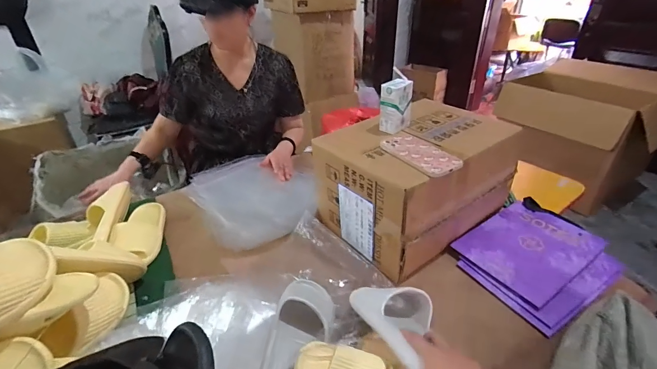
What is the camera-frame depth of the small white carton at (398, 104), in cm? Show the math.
Edges: (396, 67), (392, 134)
Physical span across the line of sight ~ 14.8 cm
Span in the image = sqrt((396 - 392)**2 + (134 - 67)**2) = 67 px
Focal length ~ 340 px
Depth = focal length * physical span / span in the image = 340 * 14.8 / 67 = 75.1 cm
